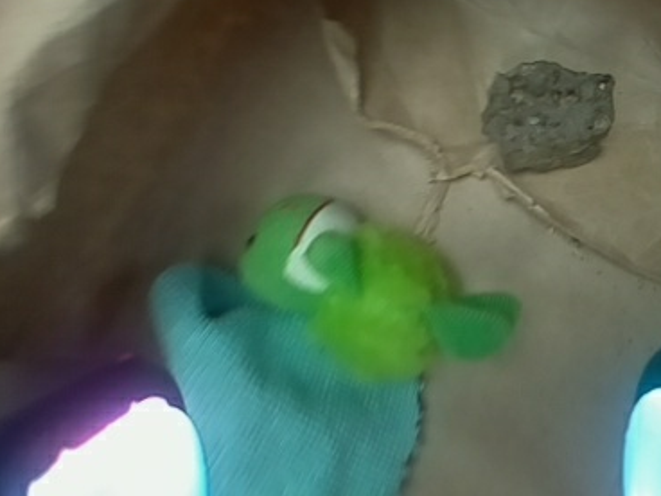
Operator: Under 20 cm from the camera, the brown paper bag at column 65, row 128? (Y/N)
Robot: Y
Operator: Does the gap between the lens and the spot at pixel column 625, row 216 exceed 10 cm? (Y/N)
Robot: Y
Operator: Could you work out the distance between the rock at column 546, row 117 and the spot at pixel column 49, row 234? [cm] A rough figure will do.
Robot: roughly 15 cm
Operator: What's the distance from my viewpoint to the rock at column 546, row 117? [cm] A rough figure will do.
Robot: roughly 17 cm
Operator: Is the green plush toy at column 361, row 292 more than 10 cm from where the picture was taken? (Y/N)
Robot: Y
